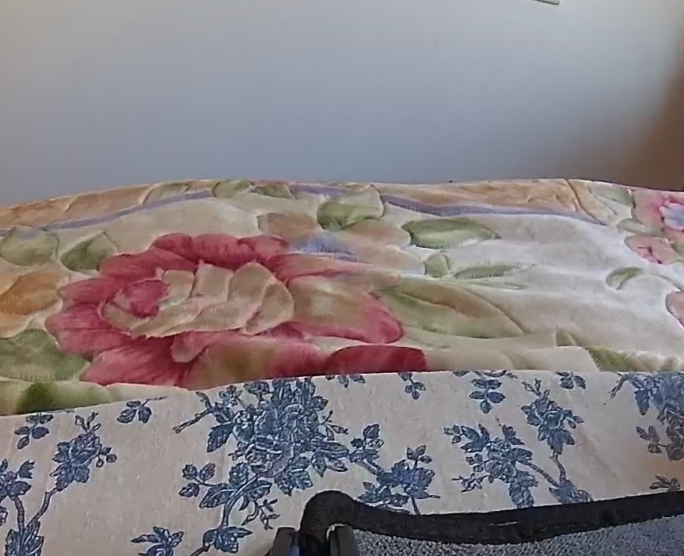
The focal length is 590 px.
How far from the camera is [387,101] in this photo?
4.676 ft

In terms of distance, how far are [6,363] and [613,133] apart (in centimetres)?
160.8

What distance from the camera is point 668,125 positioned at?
60.04 inches

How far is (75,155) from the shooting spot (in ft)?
4.419

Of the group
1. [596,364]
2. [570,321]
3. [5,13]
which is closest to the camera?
[596,364]

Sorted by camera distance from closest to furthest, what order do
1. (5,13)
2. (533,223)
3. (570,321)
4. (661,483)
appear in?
(661,483)
(570,321)
(533,223)
(5,13)

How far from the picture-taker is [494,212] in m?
0.658

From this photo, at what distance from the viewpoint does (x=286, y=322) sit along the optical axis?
1.378ft

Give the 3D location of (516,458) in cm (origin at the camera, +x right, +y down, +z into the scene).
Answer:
(8.1, 8.0, 25.2)

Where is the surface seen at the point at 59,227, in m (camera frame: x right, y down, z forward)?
(-0.299, -0.065, 0.584)

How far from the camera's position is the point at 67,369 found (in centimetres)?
34.3

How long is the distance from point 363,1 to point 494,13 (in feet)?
1.080

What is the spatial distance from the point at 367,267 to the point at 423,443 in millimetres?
276

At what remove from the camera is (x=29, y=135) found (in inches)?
51.30

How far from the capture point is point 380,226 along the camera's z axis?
23.89 inches

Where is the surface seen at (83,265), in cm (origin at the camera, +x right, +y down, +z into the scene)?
(-23.3, -1.9, 50.2)

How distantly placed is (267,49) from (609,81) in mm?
907

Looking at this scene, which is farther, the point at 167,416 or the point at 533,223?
the point at 533,223

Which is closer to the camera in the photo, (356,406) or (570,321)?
(356,406)

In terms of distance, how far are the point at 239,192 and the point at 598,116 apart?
1229mm

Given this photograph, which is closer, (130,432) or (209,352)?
(130,432)

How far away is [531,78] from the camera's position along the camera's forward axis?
4.729ft

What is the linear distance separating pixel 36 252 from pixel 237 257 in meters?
0.209
